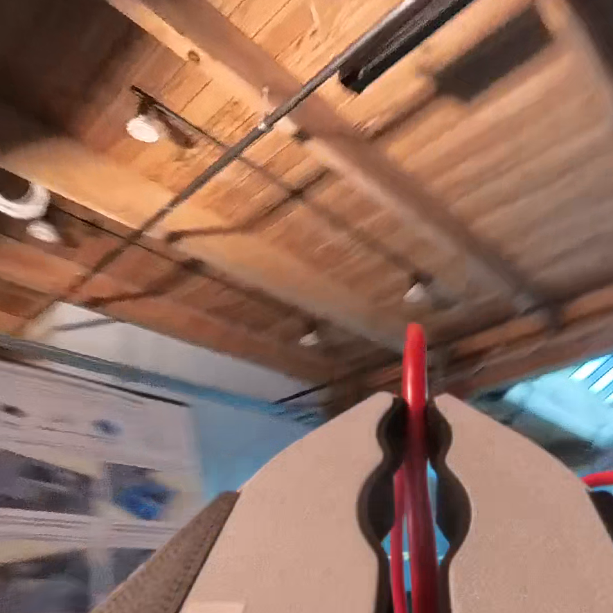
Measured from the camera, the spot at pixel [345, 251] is 4.44 m away.
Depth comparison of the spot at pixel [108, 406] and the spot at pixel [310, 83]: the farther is the spot at pixel [310, 83].
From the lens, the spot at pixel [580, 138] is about 3.29 m away.
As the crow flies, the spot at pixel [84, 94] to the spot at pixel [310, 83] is 1.36 m.
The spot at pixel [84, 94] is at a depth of 3.42 m.
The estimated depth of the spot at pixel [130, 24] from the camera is 3.06 m.
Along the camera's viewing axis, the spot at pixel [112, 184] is 3.73 m out.
